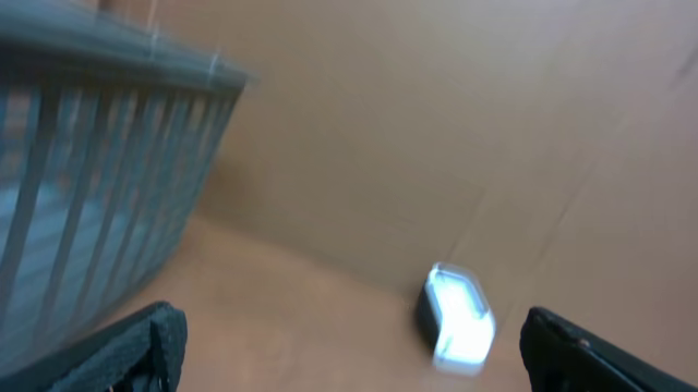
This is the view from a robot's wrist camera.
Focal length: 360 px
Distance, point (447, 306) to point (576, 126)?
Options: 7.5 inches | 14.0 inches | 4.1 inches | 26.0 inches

14.0 inches

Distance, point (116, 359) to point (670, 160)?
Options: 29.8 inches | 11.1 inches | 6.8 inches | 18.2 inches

29.8 inches

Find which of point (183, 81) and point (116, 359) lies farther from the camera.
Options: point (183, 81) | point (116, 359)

point (183, 81)

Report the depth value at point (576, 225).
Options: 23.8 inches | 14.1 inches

23.8 inches

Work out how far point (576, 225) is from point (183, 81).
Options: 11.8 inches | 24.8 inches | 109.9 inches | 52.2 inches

24.8 inches

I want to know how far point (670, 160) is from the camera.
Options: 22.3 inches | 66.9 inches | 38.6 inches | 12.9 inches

22.3 inches

